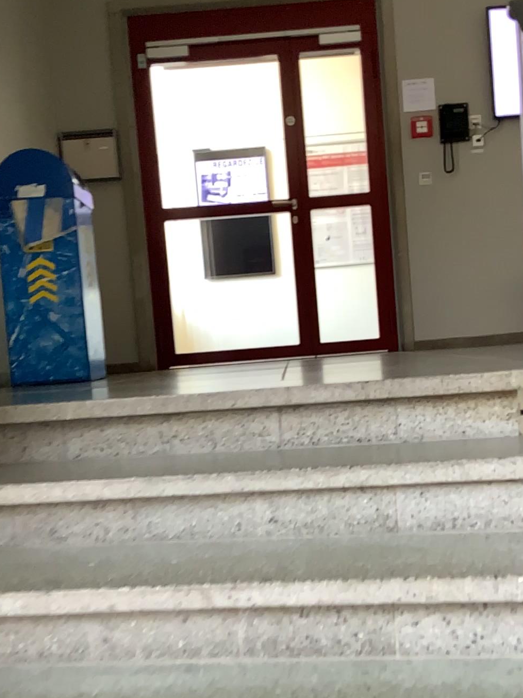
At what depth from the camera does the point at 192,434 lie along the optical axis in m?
2.27

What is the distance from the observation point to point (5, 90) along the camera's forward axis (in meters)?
4.69

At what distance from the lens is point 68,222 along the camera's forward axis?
400cm

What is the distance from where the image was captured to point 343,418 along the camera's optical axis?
2196mm

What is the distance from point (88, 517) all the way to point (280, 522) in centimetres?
48

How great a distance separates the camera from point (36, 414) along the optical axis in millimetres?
2518

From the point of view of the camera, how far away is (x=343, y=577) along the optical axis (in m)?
1.65

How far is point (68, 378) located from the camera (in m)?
3.96

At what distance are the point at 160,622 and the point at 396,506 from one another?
0.57 metres

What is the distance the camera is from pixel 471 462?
6.01 ft

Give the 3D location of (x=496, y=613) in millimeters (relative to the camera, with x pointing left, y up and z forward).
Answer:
(-442, -499, 1561)

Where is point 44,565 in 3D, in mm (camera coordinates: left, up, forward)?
(476, -477, 1867)

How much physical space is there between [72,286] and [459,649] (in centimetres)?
289

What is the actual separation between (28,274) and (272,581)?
265 centimetres

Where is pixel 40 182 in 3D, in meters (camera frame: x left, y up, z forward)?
(1.03, 0.78, 4.05)

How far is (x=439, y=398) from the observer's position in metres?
2.16
